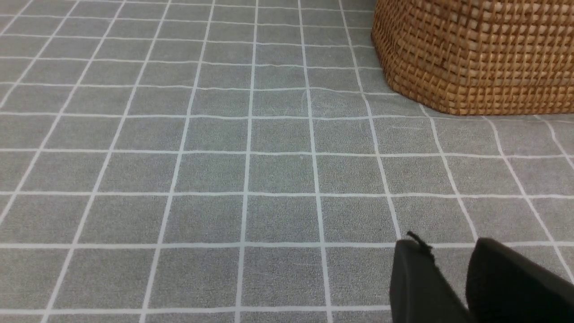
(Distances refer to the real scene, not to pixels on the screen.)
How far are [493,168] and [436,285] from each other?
24.0cm

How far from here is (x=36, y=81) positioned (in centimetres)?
33.9

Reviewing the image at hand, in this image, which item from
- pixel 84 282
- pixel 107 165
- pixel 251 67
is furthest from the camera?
pixel 251 67

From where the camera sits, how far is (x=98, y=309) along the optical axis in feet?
0.67

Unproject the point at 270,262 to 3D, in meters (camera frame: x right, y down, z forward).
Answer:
(-0.010, 0.054, 0.229)

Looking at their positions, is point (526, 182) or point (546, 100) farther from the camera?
point (546, 100)

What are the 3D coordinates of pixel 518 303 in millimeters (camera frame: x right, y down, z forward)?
(53, 32, 94)

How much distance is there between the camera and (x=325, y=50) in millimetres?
404

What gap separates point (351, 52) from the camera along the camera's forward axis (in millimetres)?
402

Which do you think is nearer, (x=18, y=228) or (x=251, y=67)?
(x=18, y=228)

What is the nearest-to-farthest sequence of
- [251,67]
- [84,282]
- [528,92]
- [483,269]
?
[483,269] < [84,282] < [528,92] < [251,67]

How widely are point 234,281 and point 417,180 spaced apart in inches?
5.67

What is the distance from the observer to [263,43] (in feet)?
1.33

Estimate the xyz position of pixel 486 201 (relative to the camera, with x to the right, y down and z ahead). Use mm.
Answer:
(132, 23, 272)

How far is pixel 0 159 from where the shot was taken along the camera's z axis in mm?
274

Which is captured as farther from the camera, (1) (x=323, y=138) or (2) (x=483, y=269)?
(1) (x=323, y=138)

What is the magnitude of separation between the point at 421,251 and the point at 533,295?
0.084 ft

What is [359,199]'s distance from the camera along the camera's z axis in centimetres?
26.6

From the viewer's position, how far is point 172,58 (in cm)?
37.6

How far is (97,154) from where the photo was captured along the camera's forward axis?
282 mm

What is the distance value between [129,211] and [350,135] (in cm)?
16.6

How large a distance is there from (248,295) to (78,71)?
0.26m

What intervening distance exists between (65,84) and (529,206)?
0.36 metres
